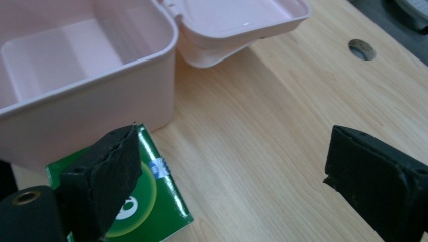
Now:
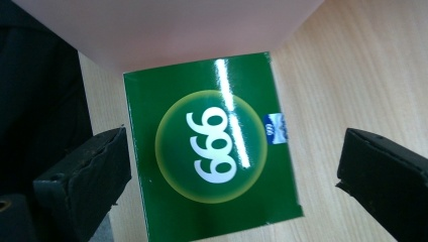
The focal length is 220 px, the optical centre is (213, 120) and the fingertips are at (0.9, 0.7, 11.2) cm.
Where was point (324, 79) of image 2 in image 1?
[213, 127]
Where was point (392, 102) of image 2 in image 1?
[265, 127]
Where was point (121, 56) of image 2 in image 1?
[42, 157]
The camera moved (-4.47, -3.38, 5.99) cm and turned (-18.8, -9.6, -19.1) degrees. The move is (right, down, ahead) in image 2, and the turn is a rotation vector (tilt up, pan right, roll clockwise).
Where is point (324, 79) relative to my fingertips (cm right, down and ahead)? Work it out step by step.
Same point in image 1: (213, 127)
Lens distortion: small
Without the rotation = (213, 127) rotated by (18.8, 9.6, 19.1) degrees = (261, 60)
Disparity in x = 261 - 324 = -63 px
Pixels from centre = 261 - 213 = 48 px
Depth = (focal length * move right - pixels from centre * move ahead) / disparity = (220 * (-4.47) - 48 * 5.99) / (-63) = (-983.4 - 287.52) / (-63) = -1270.92 / (-63) = 20.2 cm
Right of the camera = (x - centre x) * depth / focal length = (324 - 213) * 20.2 / 220 = 10.2 cm
Down from the camera = (y - centre y) * depth / focal length = (79 - 120) * 20.2 / 220 = -3.8 cm
From the fingertips = (right, down, depth) - fingertips = (10.2, -3.8, 20.2) - (0.9, 0.7, 11.2) = (9.3, -4.5, 9.0) cm
Between the fingers? no
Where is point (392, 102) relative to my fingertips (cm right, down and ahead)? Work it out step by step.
Same point in image 1: (265, 127)
Lens distortion: small
Without the rotation = (265, 127) rotated by (18.8, 9.6, 19.1) degrees = (315, 78)
Disparity in x = 315 - 392 = -77 px
Pixels from centre = 315 - 213 = 102 px
Depth = (focal length * move right - pixels from centre * move ahead) / disparity = (220 * (-4.47) - 102 * 5.99) / (-77) = (-983.4 - 610.98) / (-77) = -1594.38 / (-77) = 20.7 cm
Right of the camera = (x - centre x) * depth / focal length = (392 - 213) * 20.7 / 220 = 16.8 cm
Down from the camera = (y - centre y) * depth / focal length = (102 - 120) * 20.7 / 220 = -1.7 cm
From the fingertips = (right, down, depth) - fingertips = (16.8, -1.7, 20.7) - (0.9, 0.7, 11.2) = (15.9, -2.4, 9.5) cm
Between the fingers? no
